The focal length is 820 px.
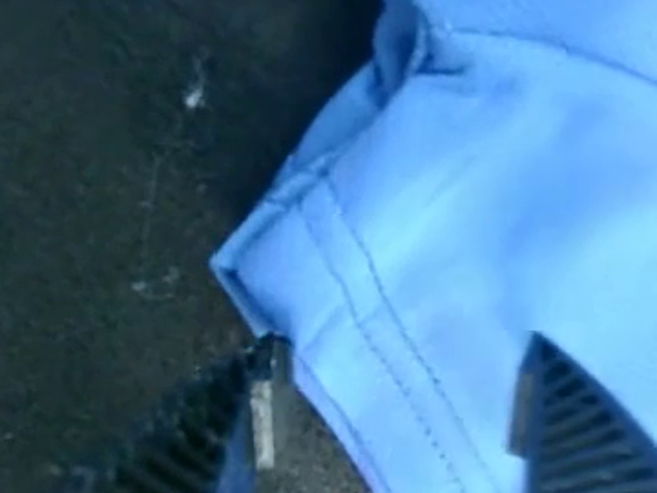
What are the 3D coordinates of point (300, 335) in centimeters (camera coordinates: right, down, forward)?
(-0.5, 1.5, 13.8)

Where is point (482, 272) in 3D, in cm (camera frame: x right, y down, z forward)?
(2.5, 0.4, 13.4)

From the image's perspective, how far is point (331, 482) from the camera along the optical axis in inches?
6.34

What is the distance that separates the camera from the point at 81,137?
0.436ft

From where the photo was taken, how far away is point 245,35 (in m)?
0.126

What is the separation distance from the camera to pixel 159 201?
0.449 feet

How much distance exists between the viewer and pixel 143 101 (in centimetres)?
13.0

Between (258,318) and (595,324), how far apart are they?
0.057m

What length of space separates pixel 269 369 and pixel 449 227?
37 millimetres

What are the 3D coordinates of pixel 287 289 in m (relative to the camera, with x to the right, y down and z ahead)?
(-0.007, 0.007, 0.135)

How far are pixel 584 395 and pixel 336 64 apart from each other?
0.061 m

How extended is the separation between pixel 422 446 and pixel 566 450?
0.165 feet

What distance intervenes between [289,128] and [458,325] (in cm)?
4.3

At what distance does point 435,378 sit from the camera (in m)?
0.142

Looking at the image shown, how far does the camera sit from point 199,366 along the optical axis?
15.0 cm

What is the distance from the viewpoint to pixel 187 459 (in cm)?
10.2

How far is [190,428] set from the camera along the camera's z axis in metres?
0.108
